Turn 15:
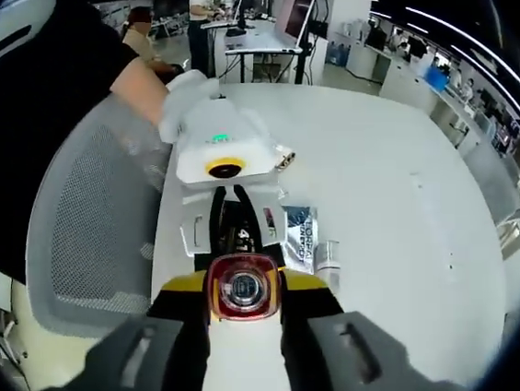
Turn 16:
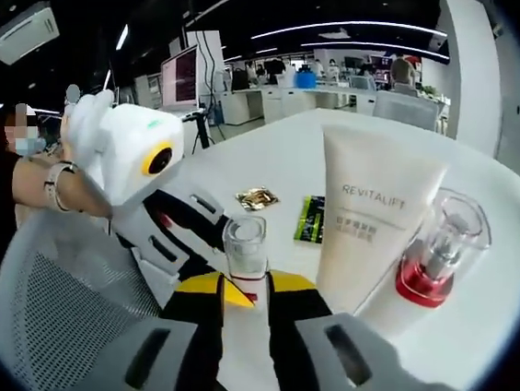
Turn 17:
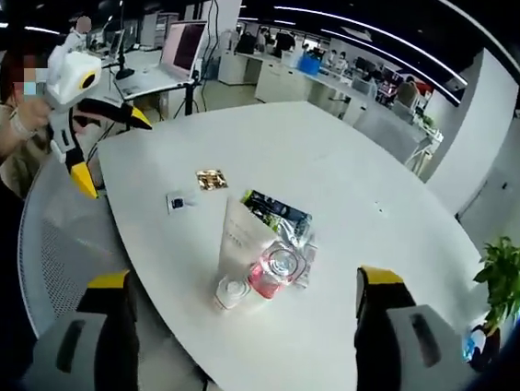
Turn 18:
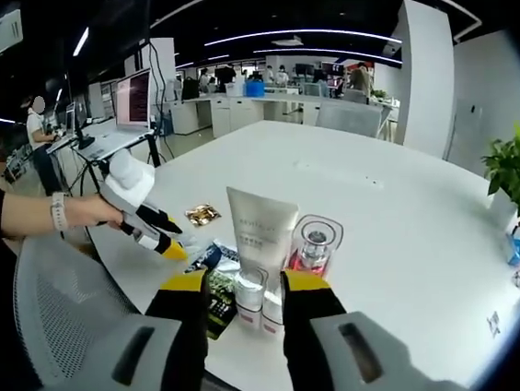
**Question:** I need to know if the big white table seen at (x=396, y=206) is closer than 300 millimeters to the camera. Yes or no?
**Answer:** No

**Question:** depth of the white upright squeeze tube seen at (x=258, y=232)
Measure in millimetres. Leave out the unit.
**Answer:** 157

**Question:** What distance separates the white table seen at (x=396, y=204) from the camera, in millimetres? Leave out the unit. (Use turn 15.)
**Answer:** 335

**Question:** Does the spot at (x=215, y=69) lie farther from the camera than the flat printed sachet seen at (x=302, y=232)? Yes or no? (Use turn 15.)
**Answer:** Yes

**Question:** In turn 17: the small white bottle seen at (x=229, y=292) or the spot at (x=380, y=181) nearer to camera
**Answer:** small white bottle seen at (x=229, y=292)

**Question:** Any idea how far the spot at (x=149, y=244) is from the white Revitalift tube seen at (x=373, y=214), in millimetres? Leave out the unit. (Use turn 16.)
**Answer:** 142

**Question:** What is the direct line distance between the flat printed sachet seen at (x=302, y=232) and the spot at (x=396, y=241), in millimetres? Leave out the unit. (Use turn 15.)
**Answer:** 195

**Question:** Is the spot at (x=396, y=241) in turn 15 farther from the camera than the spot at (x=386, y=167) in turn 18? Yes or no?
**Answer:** No

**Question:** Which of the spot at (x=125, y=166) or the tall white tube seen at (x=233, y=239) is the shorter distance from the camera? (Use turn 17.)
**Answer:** tall white tube seen at (x=233, y=239)

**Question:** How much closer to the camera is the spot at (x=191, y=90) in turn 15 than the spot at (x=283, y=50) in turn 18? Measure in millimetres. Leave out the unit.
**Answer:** 4389

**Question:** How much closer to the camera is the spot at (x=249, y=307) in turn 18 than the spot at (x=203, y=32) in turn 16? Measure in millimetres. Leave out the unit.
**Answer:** 3059

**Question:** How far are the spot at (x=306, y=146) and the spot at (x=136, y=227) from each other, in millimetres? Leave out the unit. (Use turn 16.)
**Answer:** 513

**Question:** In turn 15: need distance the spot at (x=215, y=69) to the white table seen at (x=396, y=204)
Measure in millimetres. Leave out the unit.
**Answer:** 1932

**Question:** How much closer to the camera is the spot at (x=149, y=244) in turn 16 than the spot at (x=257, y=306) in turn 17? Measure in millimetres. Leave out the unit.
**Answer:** 150

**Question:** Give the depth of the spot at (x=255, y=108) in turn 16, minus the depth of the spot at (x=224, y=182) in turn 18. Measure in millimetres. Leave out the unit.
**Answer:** 2978

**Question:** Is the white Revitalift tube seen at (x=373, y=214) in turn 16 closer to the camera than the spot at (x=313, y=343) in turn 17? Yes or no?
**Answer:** Yes

